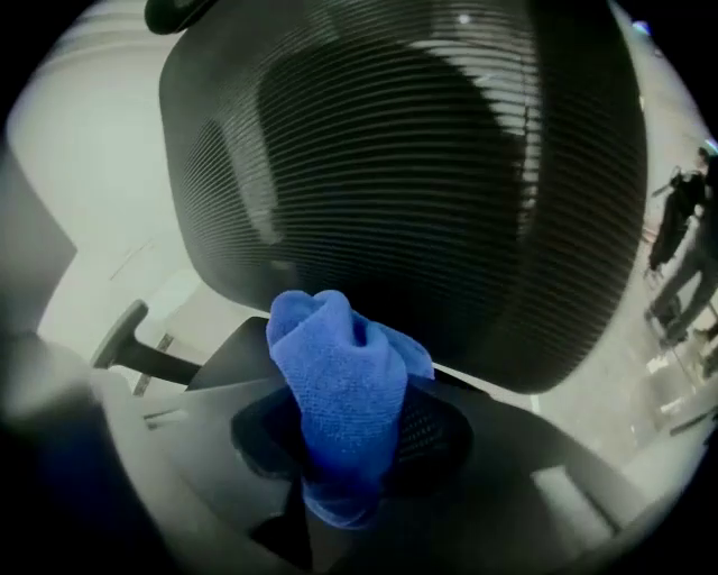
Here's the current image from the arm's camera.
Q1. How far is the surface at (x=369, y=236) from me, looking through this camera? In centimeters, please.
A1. 12 centimeters

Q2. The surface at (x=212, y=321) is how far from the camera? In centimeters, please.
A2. 75 centimeters

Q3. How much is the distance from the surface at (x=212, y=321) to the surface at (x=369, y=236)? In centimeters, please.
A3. 104 centimeters

